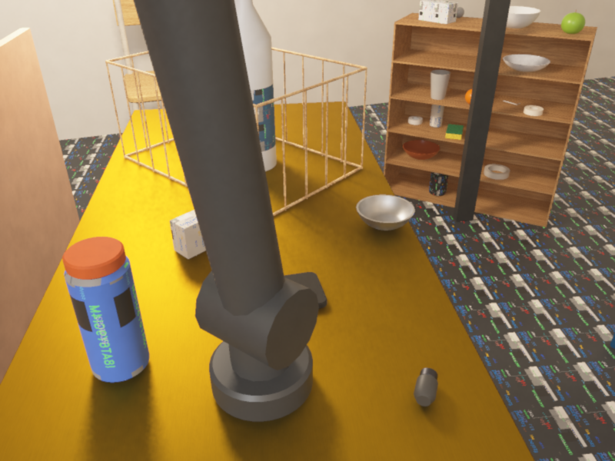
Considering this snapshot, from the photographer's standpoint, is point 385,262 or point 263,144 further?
point 263,144

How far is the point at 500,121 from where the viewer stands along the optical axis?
242.1 centimetres

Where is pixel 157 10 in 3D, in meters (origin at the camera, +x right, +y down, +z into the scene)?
(-0.089, -0.130, 0.324)

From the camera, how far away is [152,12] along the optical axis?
326 millimetres

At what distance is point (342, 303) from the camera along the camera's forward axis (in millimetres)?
690

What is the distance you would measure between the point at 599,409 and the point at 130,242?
1.339 metres

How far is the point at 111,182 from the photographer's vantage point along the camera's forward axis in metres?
0.989

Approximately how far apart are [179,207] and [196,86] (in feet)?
1.890

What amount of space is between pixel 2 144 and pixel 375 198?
722 millimetres

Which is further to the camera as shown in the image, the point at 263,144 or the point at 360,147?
the point at 360,147

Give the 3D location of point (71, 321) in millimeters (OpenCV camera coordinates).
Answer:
(-284, 110, 664)

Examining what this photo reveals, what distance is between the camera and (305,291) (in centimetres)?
50.2

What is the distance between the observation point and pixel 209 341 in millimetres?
632

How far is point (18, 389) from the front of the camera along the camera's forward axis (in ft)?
1.879

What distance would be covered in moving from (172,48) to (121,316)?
0.978ft

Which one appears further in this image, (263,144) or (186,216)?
(263,144)

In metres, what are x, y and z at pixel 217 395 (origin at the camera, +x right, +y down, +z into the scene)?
(-0.089, 0.162, 0.541)

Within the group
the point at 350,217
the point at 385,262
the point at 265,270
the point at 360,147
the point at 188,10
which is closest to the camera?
the point at 188,10

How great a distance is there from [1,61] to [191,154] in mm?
896

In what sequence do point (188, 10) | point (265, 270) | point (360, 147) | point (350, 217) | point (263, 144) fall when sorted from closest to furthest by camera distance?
point (188, 10) → point (265, 270) → point (350, 217) → point (263, 144) → point (360, 147)

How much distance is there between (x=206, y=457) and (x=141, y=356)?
5.35 inches

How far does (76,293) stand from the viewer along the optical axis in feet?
1.690

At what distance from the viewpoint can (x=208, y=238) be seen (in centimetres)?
44.0
